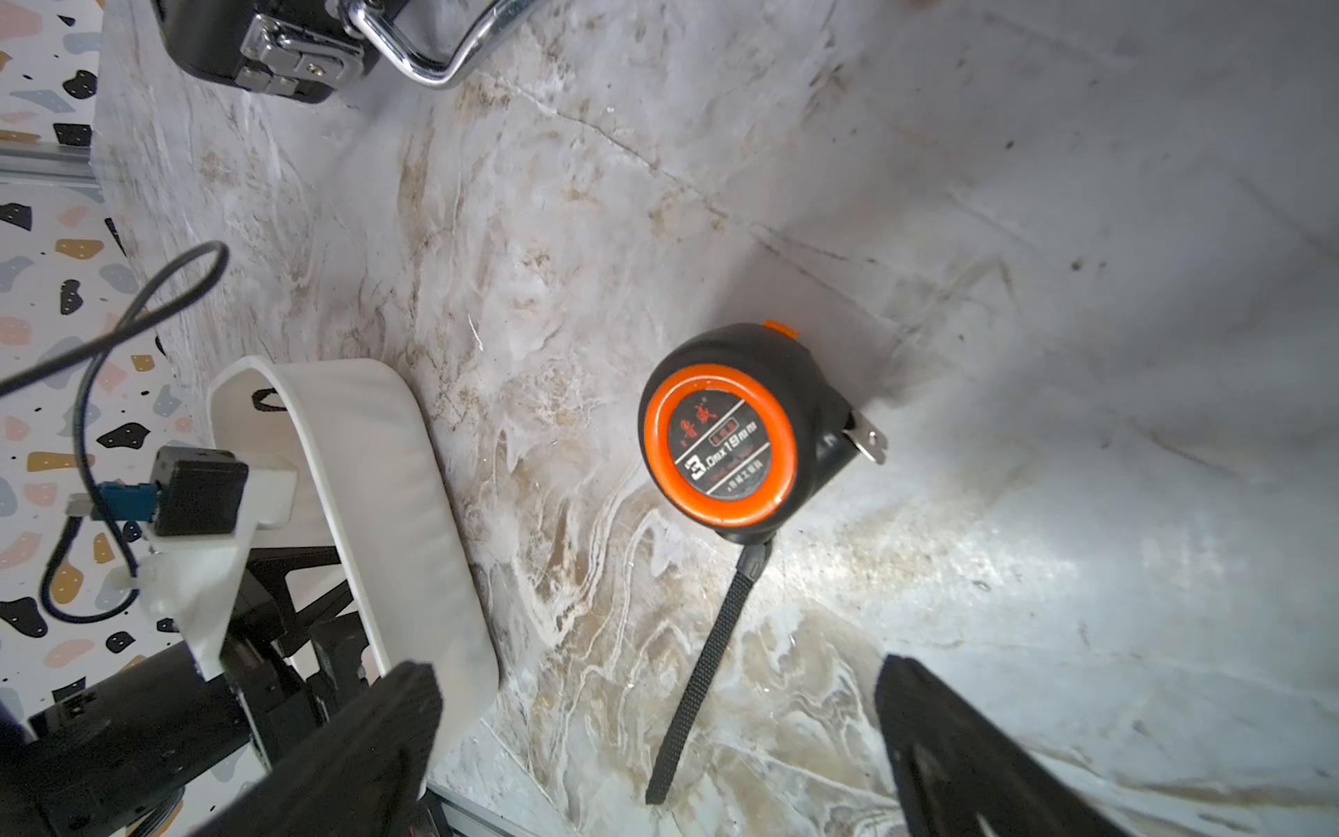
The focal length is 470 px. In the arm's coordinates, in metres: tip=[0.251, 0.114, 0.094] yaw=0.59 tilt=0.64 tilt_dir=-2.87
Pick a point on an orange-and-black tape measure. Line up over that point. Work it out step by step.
Orange-and-black tape measure: at (726, 441)
Where the gripper would land: (801, 518)
Offset right in the picture ≈ -0.011 m
Offset up in the picture ≈ 0.034 m
Picture right, in the arm's axes = (cos(yaw), sin(yaw)) = (cos(0.59), sin(0.59)) = (0.831, 0.556)
Picture up, in the arm's axes = (-sin(yaw), cos(yaw)) = (-0.556, 0.831)
Move = offset right × picture right + offset up × picture up = -0.011 × (0.831, 0.556) + 0.034 × (-0.556, 0.831) = (-0.028, 0.022) m
Target = tip + move = (0.251, 0.114) + (-0.028, 0.022) = (0.223, 0.136) m
Distance to move = √((-0.028)² + 0.022²) = 0.036 m
Lined up already (within 0.02 m)? 0.036 ≥ 0.02, so no
